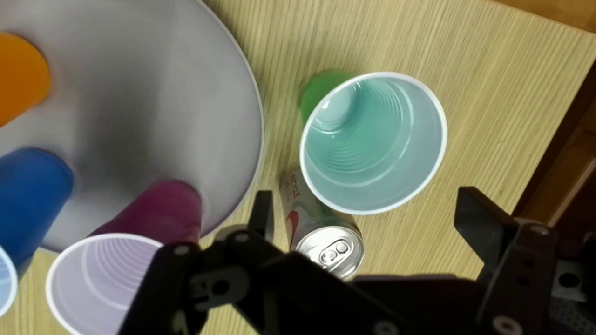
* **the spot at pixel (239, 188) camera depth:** 13.0 inches
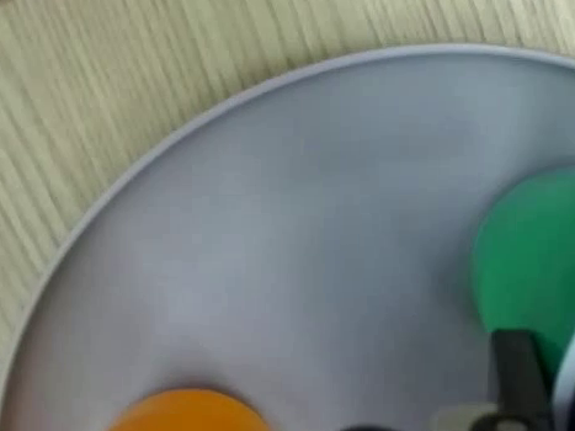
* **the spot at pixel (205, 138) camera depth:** 10.2 inches
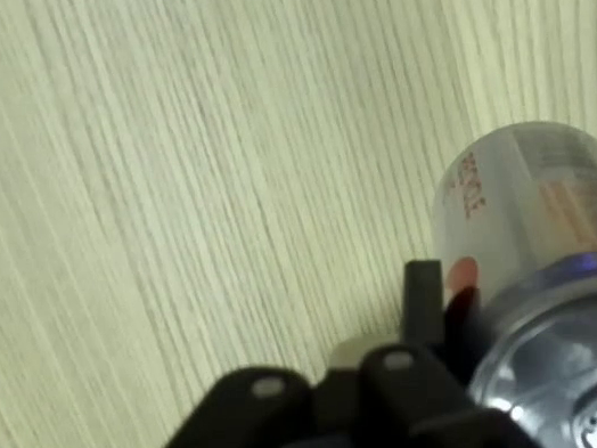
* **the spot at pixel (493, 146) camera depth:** 8.1 inches
